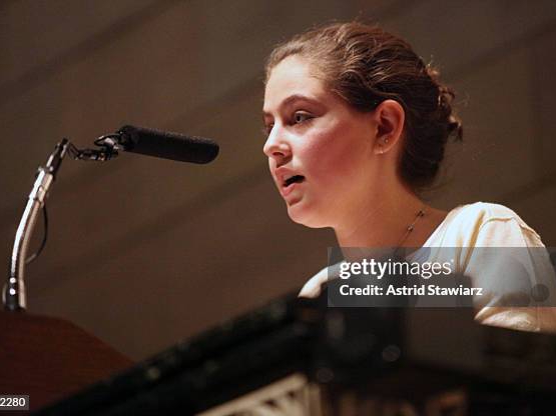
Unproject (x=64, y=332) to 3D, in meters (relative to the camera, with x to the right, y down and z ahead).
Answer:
(-0.40, 0.23, 4.33)

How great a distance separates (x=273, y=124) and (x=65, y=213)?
4768 mm

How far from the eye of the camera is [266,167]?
8.89m

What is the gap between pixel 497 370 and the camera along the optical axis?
212cm

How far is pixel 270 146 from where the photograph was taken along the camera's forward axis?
4867 millimetres

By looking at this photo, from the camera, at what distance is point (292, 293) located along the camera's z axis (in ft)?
7.13

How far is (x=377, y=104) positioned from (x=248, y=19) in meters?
4.08

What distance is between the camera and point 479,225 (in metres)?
4.36

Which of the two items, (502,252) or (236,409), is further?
(502,252)

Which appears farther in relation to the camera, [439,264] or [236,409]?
[439,264]

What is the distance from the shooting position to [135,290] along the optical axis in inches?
367

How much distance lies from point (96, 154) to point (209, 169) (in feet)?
14.2

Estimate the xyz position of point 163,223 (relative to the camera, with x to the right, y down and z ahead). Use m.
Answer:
(-0.46, 0.06, 9.26)

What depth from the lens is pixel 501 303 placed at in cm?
358

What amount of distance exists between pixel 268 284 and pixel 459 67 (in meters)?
1.21

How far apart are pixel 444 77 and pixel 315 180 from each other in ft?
10.5

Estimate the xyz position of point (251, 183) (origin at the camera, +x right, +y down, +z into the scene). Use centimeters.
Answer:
(-10, -10, 900)

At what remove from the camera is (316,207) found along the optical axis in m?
4.82

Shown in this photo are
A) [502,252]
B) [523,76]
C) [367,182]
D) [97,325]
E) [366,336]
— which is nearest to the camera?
[366,336]

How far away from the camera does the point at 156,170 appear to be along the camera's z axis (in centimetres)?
940

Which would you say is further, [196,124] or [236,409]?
[196,124]

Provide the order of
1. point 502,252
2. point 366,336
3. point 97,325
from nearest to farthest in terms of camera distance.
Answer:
point 366,336, point 502,252, point 97,325

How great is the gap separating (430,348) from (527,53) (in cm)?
593
